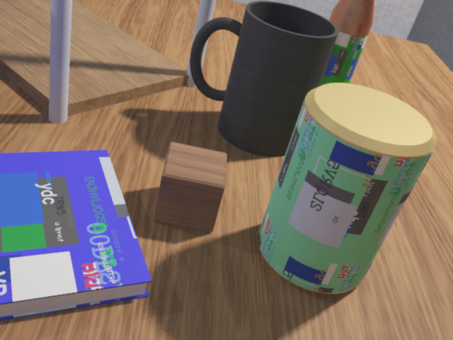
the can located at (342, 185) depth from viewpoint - 25 cm.
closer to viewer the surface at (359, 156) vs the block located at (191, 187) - The surface at (359, 156).
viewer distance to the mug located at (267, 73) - 38 cm.
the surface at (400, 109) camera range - 28 cm.
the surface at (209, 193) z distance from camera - 31 cm.
